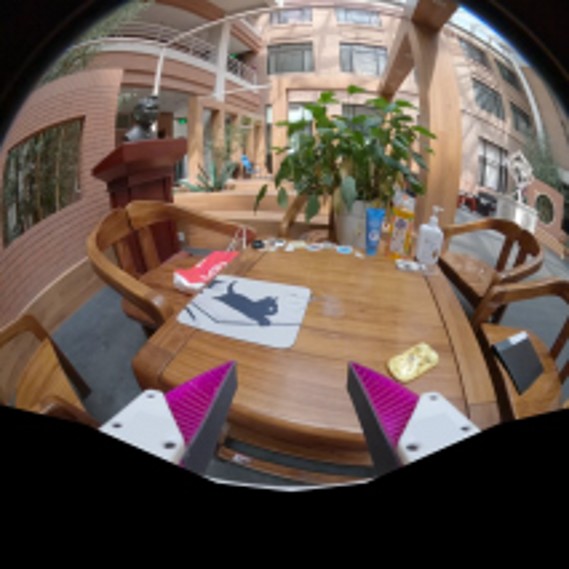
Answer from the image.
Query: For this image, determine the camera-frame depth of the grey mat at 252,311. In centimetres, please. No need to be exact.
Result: Depth: 50 cm.
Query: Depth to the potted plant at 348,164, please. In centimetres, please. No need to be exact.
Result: 101 cm or so.
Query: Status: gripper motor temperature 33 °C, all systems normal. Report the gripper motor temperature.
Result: 33 °C
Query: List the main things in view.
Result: wooden table, wooden chairs, cat-patterned mat, red item, yellow item, pump bottle, blue tube, leafy plant, bust on a pedestal, gripper fingers
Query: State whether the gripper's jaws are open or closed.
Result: open
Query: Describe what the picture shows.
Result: A gripper with pink-lined fingers reaches over a wooden table holding a cat-patterned mat, bottles and other small items, with chairs, a leafy plant and a brick building around it.
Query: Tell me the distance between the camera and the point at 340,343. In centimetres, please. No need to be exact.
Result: Approximately 41 cm.
